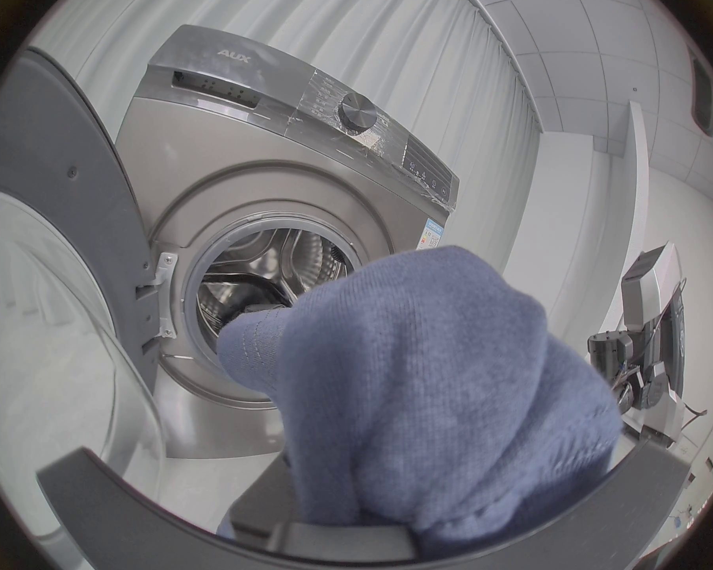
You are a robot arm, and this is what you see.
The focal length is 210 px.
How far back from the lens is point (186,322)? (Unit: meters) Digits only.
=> 0.248
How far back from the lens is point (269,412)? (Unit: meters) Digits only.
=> 0.386
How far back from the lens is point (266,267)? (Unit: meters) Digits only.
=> 0.560
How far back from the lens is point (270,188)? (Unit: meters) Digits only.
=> 0.252
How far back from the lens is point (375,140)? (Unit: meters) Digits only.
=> 0.279
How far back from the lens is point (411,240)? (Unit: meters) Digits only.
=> 0.401
